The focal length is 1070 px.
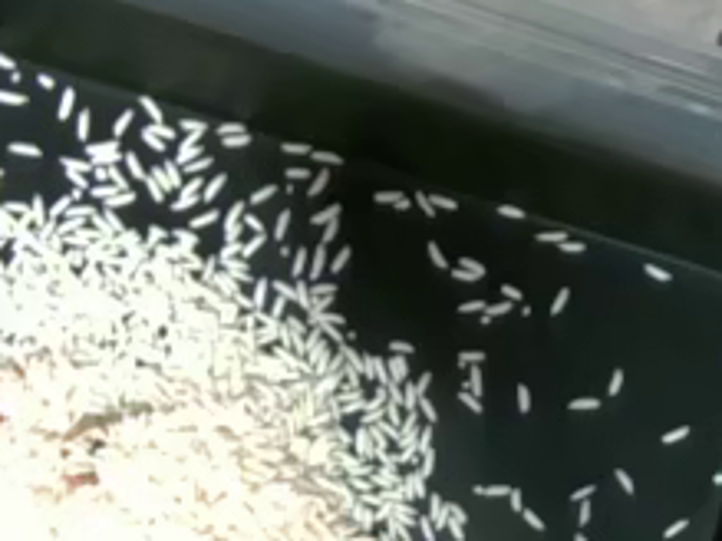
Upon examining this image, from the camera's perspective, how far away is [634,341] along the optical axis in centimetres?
25.3

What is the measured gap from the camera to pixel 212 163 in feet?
0.84

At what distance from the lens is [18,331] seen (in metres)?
0.26

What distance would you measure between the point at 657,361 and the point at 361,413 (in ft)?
0.23

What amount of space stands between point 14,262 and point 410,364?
0.09 metres

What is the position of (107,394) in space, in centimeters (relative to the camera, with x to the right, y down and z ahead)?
(-5.4, 2.8, 25.3)

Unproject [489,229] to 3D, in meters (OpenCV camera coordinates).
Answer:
(0.031, -0.010, 0.255)

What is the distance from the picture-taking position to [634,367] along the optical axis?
25.2 cm

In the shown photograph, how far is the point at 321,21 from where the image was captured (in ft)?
0.66

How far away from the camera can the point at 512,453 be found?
25.1 centimetres

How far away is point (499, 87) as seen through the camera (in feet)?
0.69

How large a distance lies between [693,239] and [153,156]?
12.4 cm

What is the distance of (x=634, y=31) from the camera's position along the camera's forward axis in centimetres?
15.2

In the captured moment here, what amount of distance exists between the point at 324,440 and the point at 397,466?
0.69 inches

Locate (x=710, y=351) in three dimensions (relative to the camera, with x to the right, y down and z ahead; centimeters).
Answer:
(8.5, 2.0, 25.3)

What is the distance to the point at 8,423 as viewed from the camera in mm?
253

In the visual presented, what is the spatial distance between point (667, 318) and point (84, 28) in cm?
14.4
